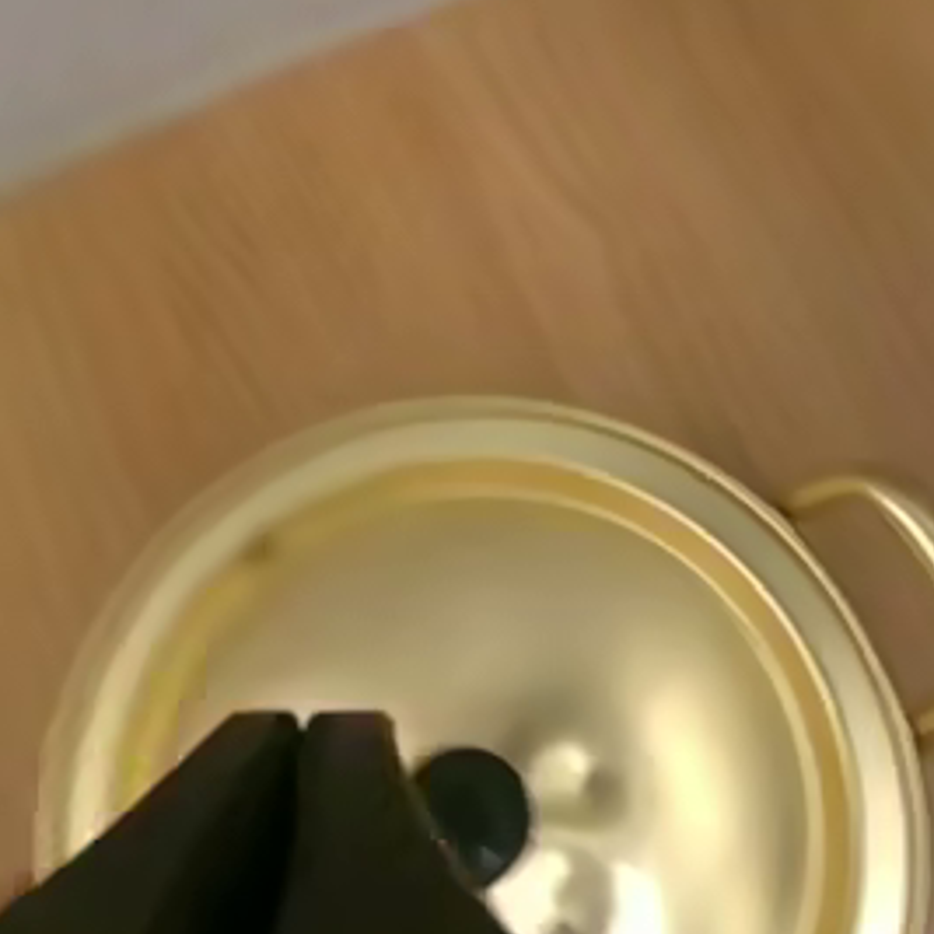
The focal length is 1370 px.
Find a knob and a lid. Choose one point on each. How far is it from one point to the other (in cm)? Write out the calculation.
Knob: at (473, 806), depth ~ 23.7 cm
Lid: at (641, 701), depth ~ 26.7 cm
Offset in the image plane ~ 3.5 cm
Depth offset = 26.7 - 23.7 = 3.0 cm
Total distance = sqrt(offset in the image plane**2 + depth offset**2) = sqrt(3.5**2 + 3.0**2) = 4.6 cm
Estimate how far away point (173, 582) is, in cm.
28.4
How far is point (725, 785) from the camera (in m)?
0.262
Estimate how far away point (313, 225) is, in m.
0.377
